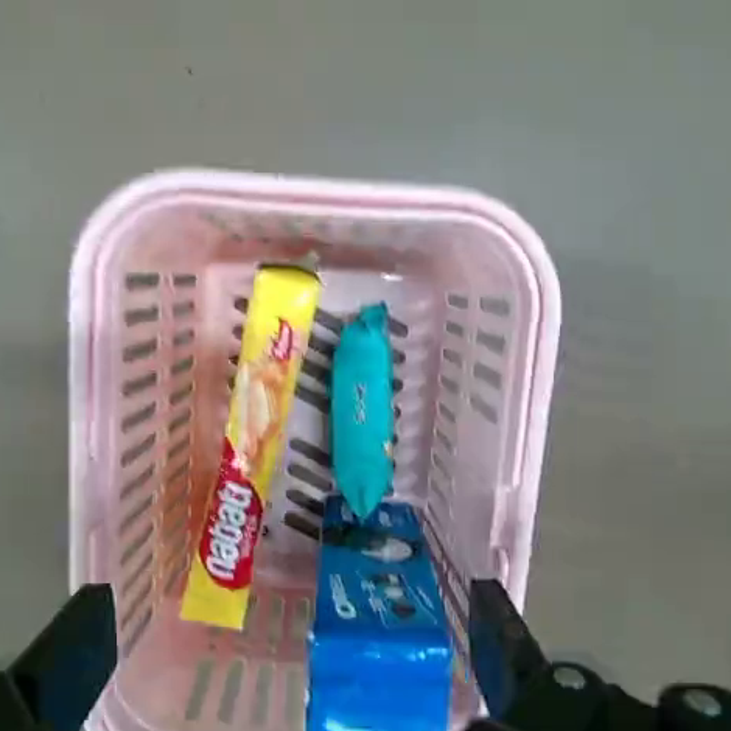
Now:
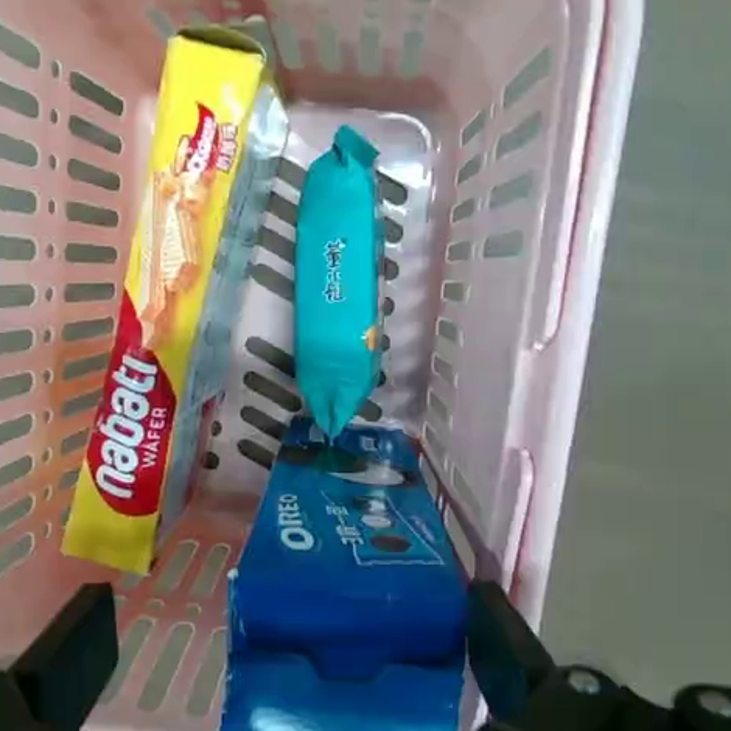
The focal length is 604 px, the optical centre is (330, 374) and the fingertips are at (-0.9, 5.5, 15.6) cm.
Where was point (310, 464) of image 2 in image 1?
[346, 543]
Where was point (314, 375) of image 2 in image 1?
[348, 474]
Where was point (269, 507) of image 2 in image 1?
[325, 586]
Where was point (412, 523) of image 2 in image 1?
[417, 593]
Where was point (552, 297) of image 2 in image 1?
[516, 462]
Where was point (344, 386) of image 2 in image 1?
[370, 482]
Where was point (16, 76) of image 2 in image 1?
[149, 299]
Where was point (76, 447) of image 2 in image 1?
[172, 536]
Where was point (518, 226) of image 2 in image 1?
[494, 405]
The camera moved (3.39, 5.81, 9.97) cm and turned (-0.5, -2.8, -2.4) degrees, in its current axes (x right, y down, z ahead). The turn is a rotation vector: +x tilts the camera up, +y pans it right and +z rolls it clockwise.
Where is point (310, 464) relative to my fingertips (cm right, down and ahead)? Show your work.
Match in image 1: (346, 543)
Lens distortion: small
With the camera's turn undone = (346, 543) rotated by (0.5, 2.8, 2.4) degrees = (369, 539)
Parallax in y = 539 − 464 = 75 px
Pixels from centre = 539 − 374 = 165 px
Depth = (focal length × move down − pixels from centre × move ahead) ÷ parallax = (604 × 5.81 − 165 × 9.97) ÷ 75 = (3509.24 − 1645.05) ÷ 75 = 1864.19 ÷ 75 = 24.9 cm
Right of the camera = (x − centre x) × depth ÷ focal length = (310 − 330) × 24.9 ÷ 604 = -0.8 cm
Down from the camera = (y − centre y) × depth ÷ focal length = (464 − 374) × 24.9 ÷ 604 = 3.7 cm
From the fingertips = (right, down, depth) − fingertips = (-0.8, 3.7, 24.9) − (-0.9, 5.5, 15.6) = (0.1, -1.8, 9.3) cm
Would closing now pinch that exact spot? no
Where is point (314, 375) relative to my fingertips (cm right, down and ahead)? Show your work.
Match in image 1: (348, 474)
Lens distortion: small
With the camera's turn undone = (348, 474) rotated by (0.5, 2.8, 2.4) degrees = (373, 470)
Parallax in y = 470 − 375 = 95 px
Pixels from centre = 470 − 374 = 96 px
Depth = (focal length × move down − pixels from centre × move ahead) ÷ parallax = (604 × 5.81 − 96 × 9.97) ÷ 95 = (3509.24 − 957.12) ÷ 95 = 2552.12 ÷ 95 = 26.9 cm
Right of the camera = (x − centre x) × depth ÷ focal length = (314 − 330) × 26.9 ÷ 604 = -0.7 cm
Down from the camera = (y − centre y) × depth ÷ focal length = (375 − 374) × 26.9 ÷ 604 = 0.0 cm
From the fingertips = (right, down, depth) − fingertips = (-0.7, 0.0, 26.9) − (-0.9, 5.5, 15.6) = (0.2, -5.5, 11.3) cm
Would closing now pinch that exact spot? no
